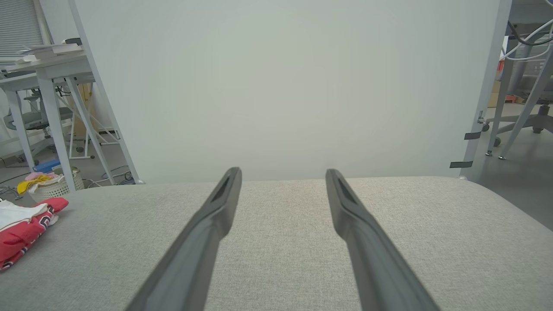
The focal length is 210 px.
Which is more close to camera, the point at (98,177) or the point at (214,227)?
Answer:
the point at (214,227)
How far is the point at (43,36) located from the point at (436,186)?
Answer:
402.3cm
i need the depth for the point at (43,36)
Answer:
240.1cm
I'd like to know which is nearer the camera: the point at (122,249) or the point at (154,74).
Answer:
the point at (122,249)
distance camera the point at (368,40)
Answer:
54.6cm
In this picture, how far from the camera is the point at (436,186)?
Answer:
42.4cm
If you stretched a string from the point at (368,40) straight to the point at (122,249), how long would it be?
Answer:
69.2cm
